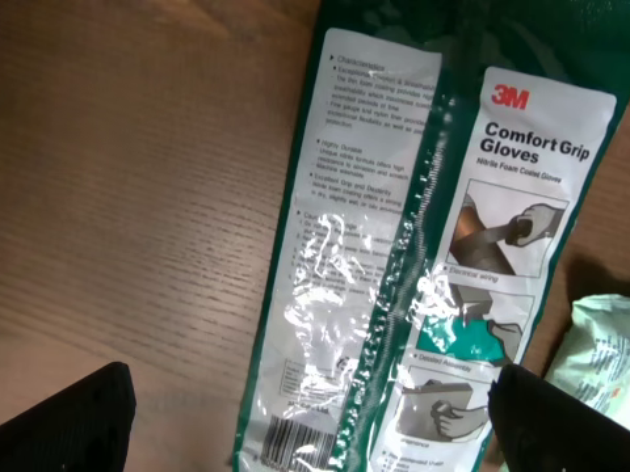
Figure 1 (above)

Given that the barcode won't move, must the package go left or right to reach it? Left.
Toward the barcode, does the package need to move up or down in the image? Down.
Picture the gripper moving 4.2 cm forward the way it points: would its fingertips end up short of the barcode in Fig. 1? Yes.
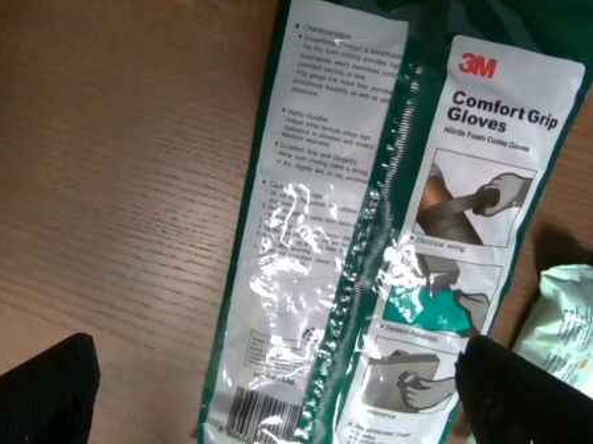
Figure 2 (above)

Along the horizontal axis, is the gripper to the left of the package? Yes.
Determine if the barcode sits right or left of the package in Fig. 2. Left.
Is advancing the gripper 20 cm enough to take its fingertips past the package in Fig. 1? Yes.
